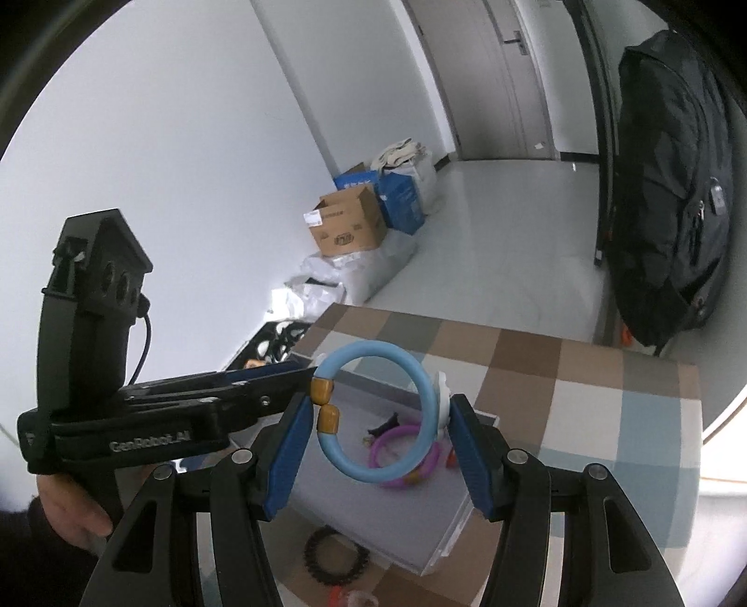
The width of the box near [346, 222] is 29.1 cm.
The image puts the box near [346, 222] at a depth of 104.4 cm.
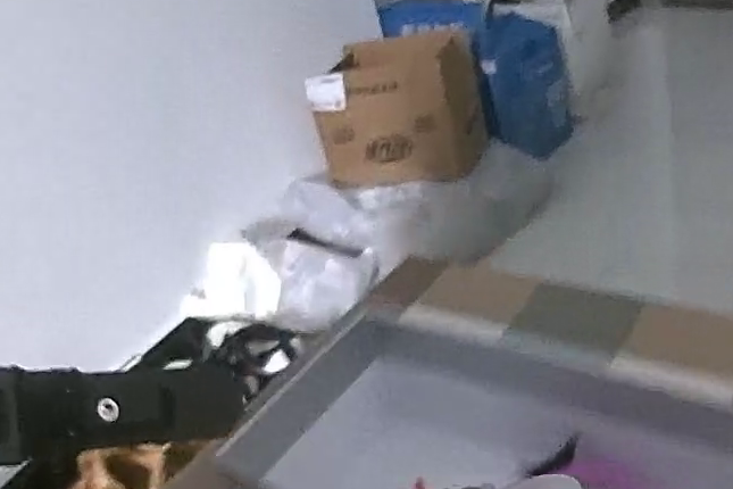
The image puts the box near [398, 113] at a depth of 112.6 cm.
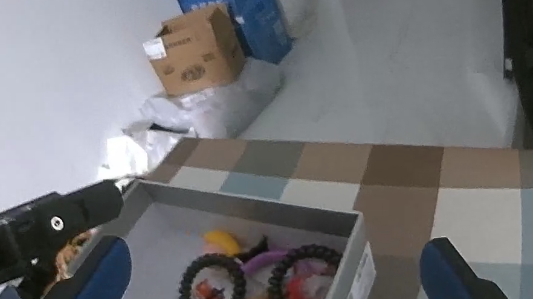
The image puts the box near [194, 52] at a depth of 111.7 cm.
